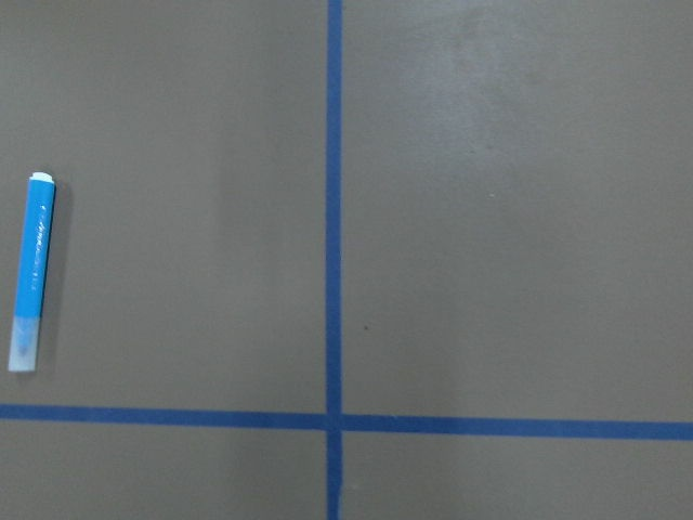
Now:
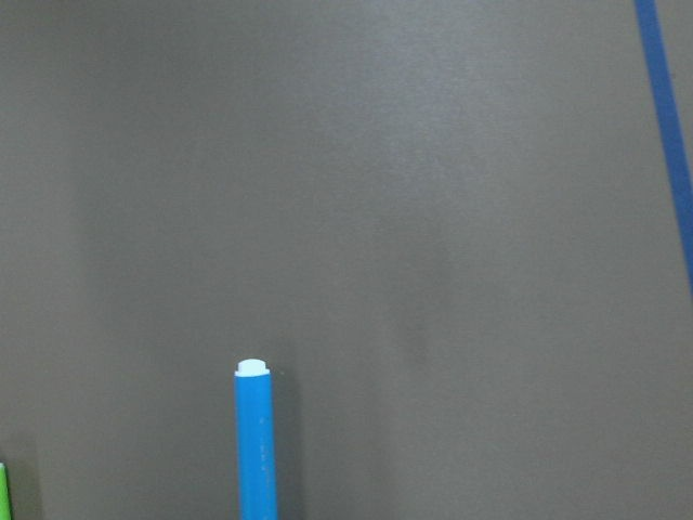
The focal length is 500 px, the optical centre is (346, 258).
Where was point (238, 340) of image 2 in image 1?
[44, 164]
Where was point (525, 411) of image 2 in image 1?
[209, 222]
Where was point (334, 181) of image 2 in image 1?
[116, 67]
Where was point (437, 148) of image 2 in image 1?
[184, 50]
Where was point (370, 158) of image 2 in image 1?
[141, 54]
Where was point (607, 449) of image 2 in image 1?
[256, 251]
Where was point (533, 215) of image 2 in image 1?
[237, 96]
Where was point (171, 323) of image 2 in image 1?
[7, 150]
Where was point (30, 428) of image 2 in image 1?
out of view
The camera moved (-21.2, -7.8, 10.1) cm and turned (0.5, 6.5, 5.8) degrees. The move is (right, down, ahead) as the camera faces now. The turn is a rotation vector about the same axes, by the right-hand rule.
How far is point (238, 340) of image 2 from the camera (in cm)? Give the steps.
In image 1: (44, 164)
Lens distortion: small
Without the rotation = (44, 164) rotated by (-0.5, -6.5, -5.8) degrees = (-48, 197)
Disparity in x = -48 − 238 = -286 px
Pixels from centre = -48 − 346 = -394 px
Depth = (focal length × move right − pixels from centre × move ahead) ÷ disparity = (500 × (-21.2) − (-394) × 10.1) ÷ (-286) = (-10600 − (-3979.4)) ÷ (-286) = -6620.6 ÷ (-286) = 23.1 cm
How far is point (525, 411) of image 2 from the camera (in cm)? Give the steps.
In image 1: (209, 222)
Lens distortion: small
Without the rotation = (209, 222) rotated by (-0.5, -6.5, -5.8) degrees = (143, 243)
Disparity in x = 143 − 525 = -382 px
Pixels from centre = 143 − 346 = -203 px
Depth = (focal length × move right − pixels from centre × move ahead) ÷ disparity = (500 × (-21.2) − (-203) × 10.1) ÷ (-382) = (-10600 − (-2050.3)) ÷ (-382) = -8549.7 ÷ (-382) = 22.4 cm
